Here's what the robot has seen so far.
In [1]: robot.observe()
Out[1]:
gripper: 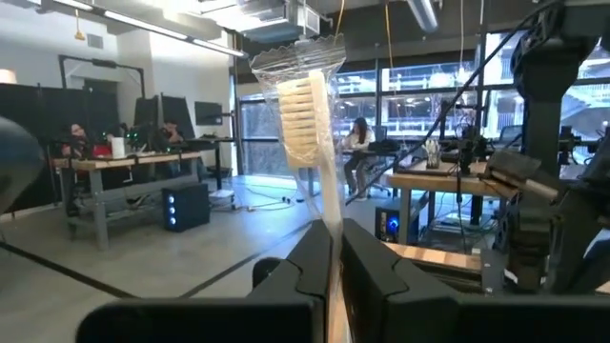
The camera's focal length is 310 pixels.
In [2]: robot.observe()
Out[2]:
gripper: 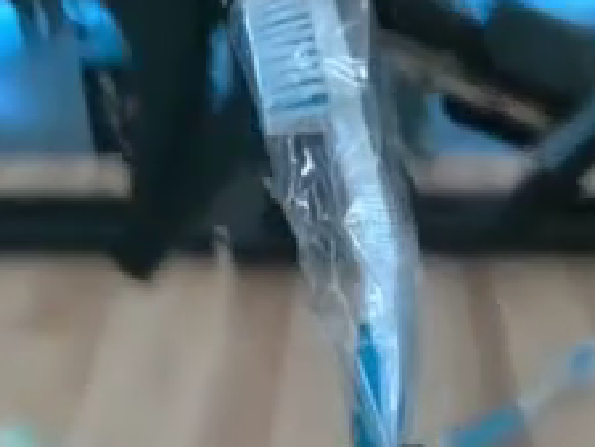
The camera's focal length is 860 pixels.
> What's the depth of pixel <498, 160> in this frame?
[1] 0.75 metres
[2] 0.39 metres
[1]
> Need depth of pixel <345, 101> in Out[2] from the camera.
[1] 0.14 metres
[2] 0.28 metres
[1]
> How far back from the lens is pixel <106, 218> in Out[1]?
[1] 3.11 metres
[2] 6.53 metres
[1]
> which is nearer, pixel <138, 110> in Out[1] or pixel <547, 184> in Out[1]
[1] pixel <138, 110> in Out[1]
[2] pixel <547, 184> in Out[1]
[2]
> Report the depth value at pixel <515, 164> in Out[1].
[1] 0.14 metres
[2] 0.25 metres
[2]
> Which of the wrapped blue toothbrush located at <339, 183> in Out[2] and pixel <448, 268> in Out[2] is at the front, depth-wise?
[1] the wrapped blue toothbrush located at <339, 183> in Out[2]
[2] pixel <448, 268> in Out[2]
[1]
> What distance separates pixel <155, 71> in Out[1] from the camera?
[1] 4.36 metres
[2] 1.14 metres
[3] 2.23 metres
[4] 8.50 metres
[1]
